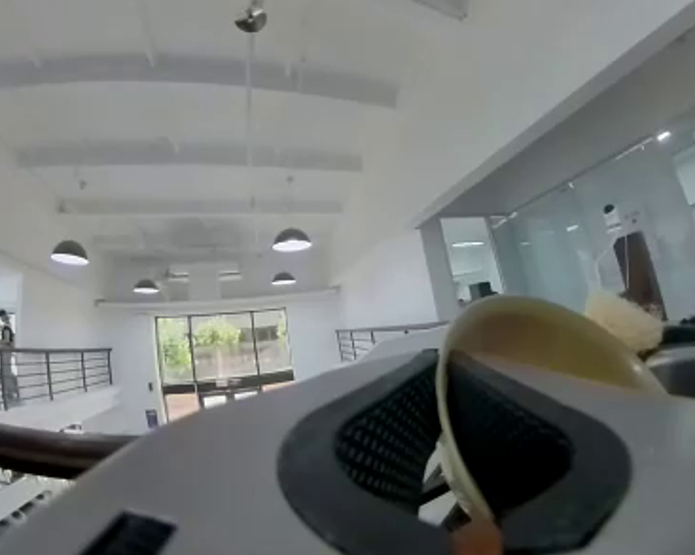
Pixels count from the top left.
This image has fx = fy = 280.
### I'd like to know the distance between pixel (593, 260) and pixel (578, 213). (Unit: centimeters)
Around 69.9 cm.

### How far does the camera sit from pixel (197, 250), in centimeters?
Looks like 686.3 cm.

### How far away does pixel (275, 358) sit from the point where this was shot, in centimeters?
Approximately 784.1 cm.

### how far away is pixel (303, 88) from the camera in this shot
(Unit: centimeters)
Roughly 296.9 cm.

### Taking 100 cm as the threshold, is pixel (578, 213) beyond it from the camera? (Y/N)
Y

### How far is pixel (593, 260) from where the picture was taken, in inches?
About 112.7 in from the camera.

